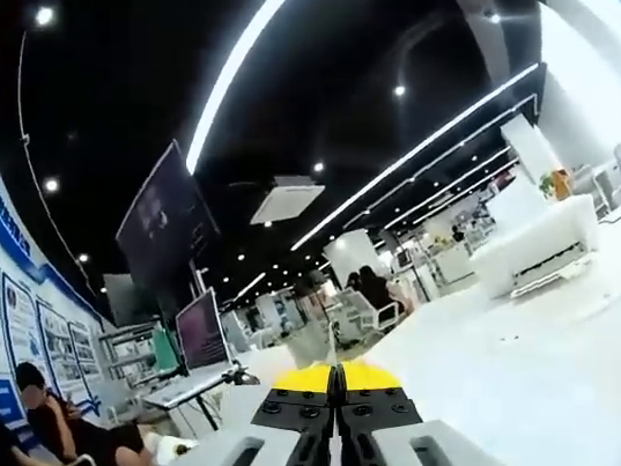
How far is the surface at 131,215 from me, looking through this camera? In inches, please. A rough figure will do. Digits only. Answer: 31
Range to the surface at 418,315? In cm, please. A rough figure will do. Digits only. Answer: 89
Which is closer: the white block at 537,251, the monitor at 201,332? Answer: white block
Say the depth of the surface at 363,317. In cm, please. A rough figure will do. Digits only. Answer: 305
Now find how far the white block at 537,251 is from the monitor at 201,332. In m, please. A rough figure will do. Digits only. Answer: 1.04
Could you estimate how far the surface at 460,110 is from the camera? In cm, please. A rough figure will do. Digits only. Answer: 317
